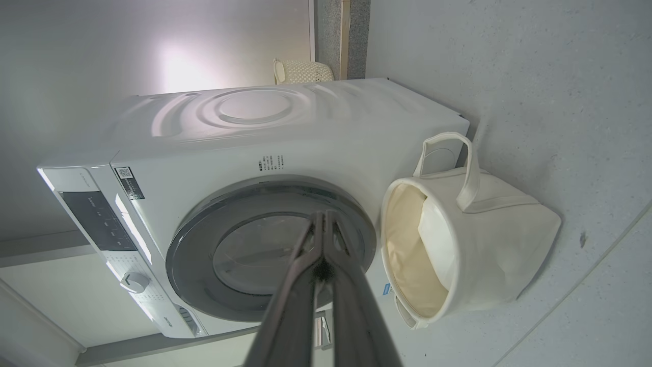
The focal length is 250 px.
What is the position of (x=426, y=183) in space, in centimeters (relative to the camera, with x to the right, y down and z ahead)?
(17.6, -0.1, 43.0)

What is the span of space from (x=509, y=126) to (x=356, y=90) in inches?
15.49

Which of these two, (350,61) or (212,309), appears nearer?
(212,309)

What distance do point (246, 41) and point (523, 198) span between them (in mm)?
1220

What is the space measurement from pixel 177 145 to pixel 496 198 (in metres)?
0.553

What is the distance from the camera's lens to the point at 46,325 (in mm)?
1672

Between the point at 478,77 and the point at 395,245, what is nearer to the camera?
the point at 478,77

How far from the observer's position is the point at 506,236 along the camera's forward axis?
1.267 ft

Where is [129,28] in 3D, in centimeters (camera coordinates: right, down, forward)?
(-80.3, -64.8, 100.9)

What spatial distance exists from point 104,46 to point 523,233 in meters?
1.531

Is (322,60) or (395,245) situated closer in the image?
(395,245)

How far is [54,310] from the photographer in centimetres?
162.0

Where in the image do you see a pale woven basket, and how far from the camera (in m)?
(303, 71), 1.045 m

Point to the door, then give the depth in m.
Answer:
(270, 254), 0.634 m

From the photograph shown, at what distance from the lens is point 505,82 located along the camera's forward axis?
0.485 meters

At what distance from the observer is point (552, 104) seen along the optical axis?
0.404 metres

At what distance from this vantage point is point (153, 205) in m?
0.458

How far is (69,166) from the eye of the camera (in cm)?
38.2

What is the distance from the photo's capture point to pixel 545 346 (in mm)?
454
